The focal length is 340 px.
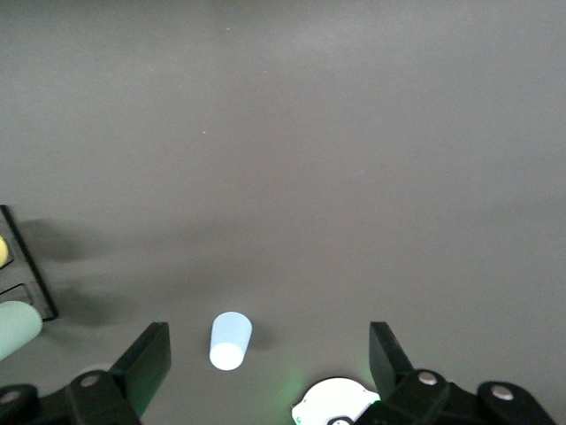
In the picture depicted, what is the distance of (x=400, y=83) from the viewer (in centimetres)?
54.8

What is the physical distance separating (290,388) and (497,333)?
448 millimetres

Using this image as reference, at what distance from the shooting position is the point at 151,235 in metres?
0.609

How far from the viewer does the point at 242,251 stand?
62.5cm

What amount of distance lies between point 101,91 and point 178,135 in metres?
0.133

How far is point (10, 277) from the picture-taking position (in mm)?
619

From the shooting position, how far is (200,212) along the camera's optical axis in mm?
599

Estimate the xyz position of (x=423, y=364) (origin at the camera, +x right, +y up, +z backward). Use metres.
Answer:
(0.292, -0.319, -0.721)

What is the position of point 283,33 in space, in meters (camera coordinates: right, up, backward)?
(-0.003, 0.275, -0.519)

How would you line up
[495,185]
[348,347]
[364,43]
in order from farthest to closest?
[348,347], [495,185], [364,43]

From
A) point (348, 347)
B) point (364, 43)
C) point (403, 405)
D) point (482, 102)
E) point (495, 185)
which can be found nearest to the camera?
point (403, 405)

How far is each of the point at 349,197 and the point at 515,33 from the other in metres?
0.362

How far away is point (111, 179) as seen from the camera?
576 mm

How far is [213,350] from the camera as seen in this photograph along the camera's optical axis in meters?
0.587

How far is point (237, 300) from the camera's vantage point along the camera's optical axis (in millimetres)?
656

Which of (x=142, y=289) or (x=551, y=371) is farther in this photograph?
(x=551, y=371)

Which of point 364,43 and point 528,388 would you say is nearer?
point 364,43

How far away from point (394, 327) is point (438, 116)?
41.1 centimetres

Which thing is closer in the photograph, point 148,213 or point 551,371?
point 148,213

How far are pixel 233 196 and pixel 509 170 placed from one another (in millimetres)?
489

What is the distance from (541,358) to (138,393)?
0.891 m

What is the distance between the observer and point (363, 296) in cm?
66.4

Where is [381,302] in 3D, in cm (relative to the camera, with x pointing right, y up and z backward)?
(18.9, -17.4, -67.0)
